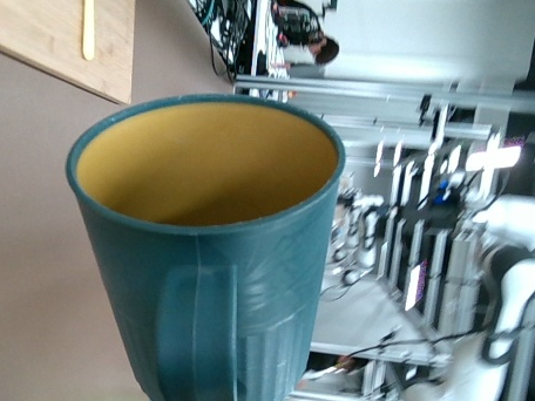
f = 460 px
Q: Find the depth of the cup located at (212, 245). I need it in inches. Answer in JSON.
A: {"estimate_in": 4.2}
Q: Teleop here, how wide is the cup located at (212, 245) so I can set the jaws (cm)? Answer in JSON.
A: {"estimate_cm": 6.6}
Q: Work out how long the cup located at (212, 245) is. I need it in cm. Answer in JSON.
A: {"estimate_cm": 11.1}
